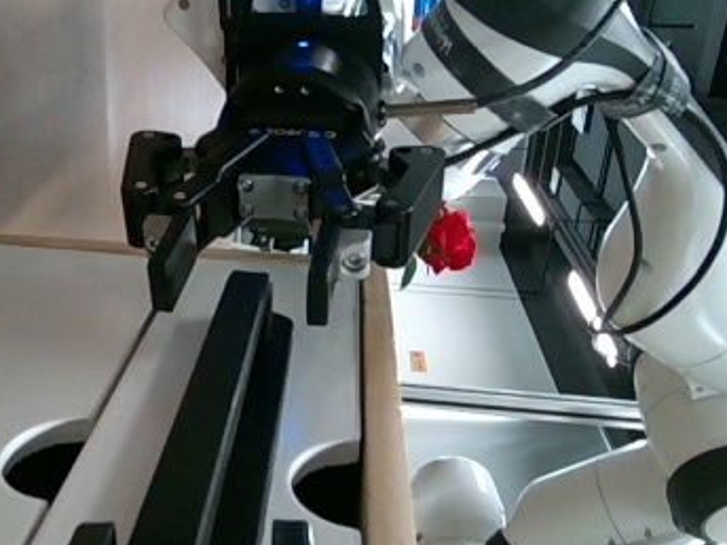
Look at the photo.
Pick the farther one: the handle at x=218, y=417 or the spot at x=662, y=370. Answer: Of the handle at x=218, y=417 and the spot at x=662, y=370, the one farther from the camera is the spot at x=662, y=370.
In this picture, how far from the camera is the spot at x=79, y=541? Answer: The spot at x=79, y=541 sits 5.8 inches from the camera.
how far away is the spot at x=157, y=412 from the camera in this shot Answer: The picture puts the spot at x=157, y=412 at a depth of 10.1 inches.
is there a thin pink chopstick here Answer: No.
